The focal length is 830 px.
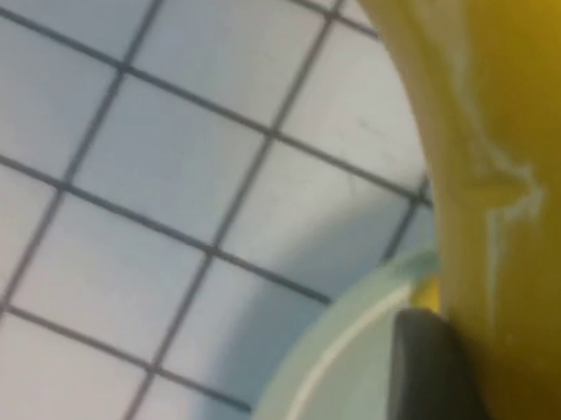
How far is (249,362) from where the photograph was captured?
254mm

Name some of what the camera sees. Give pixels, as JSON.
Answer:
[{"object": "held banana", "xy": [556, 135]}]

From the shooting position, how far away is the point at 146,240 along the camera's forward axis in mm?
253

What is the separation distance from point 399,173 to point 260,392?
0.080 metres

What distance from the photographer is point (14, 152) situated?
25.1cm

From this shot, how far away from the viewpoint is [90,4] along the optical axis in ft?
0.838

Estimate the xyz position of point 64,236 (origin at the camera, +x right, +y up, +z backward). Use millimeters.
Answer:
(-66, -8, -252)

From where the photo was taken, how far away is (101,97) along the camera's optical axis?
10.20 inches

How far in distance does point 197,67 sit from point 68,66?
1.58 inches

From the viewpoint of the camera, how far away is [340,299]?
25.3 cm

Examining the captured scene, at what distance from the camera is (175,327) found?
0.252m

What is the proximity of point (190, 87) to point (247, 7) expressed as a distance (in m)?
0.030

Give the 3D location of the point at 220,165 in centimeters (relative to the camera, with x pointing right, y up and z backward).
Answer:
(-1.8, 1.4, -25.4)

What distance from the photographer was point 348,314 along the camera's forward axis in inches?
9.90

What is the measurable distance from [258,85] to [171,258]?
6.0 centimetres
